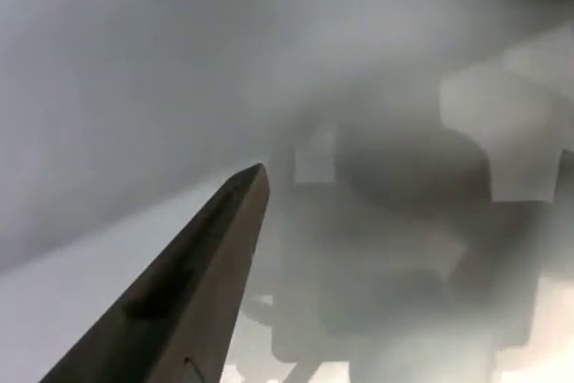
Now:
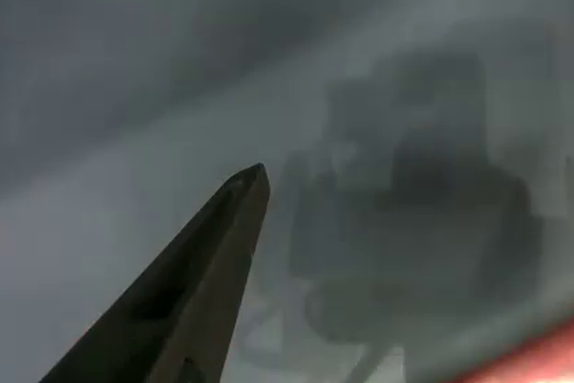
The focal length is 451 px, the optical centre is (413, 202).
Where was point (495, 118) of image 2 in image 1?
[445, 289]
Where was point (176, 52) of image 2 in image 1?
[36, 181]
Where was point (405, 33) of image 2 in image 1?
[339, 172]
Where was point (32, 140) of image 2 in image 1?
out of view
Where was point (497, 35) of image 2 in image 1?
[451, 180]
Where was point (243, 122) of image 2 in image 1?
[129, 283]
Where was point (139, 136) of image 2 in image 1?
out of view
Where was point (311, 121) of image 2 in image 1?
hidden
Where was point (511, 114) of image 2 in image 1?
[464, 284]
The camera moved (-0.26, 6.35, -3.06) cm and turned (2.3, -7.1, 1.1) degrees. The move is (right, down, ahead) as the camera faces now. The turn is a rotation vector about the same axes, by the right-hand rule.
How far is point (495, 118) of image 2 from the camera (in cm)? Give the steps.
Match in image 1: (445, 289)
Lens distortion: small
Without the rotation = (445, 289) rotated by (-2.3, 7.1, -1.1) degrees = (504, 308)
Shift in y = 308 - 118 = 190 px
Pixels from centre = 308 - 202 = 106 px
Depth = (focal length × move down - pixels from centre × move ahead) / shift = (451 × 6.35 - 106 × (-3.06)) / 190 = (2863.85 - (-324.36)) / 190 = 3188.21 / 190 = 16.8 cm
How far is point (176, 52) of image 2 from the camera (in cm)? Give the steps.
Match in image 1: (36, 181)
Lens distortion: too large to triangulate
Depth by eye ≈ 18.4 cm
